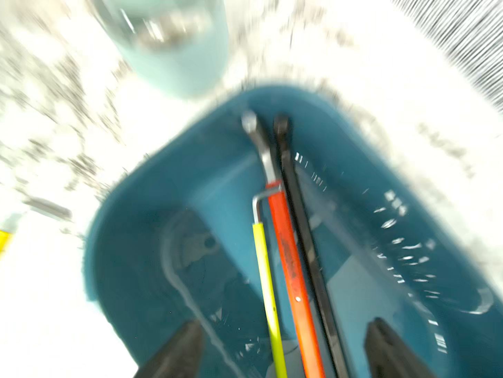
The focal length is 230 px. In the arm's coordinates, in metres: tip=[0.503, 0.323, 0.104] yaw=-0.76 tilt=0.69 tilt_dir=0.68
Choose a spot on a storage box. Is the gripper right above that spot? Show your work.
Storage box: at (356, 180)
Where the gripper would land: (276, 304)
Error right in the image ≈ 0.051 m
Error up in the image ≈ 0.079 m
Image right, in the arm's axes = (cos(yaw), sin(yaw)) = (cos(-0.76), sin(-0.76)) = (0.725, -0.689)
Image up, in the arm's axes = (-sin(yaw), cos(yaw)) = (0.689, 0.725)
Move = error right · image right + error up · image up = 0.051 · (0.725, -0.689) + 0.079 · (0.689, 0.725) = (0.091, 0.022) m
New position = tip + move = (0.503, 0.323) + (0.091, 0.022) = (0.594, 0.345) m
Length of the move = √(0.091² + 0.022²) = 0.094 m
Lined up (within 0.02 m)? 0.094 ≥ 0.02, so no
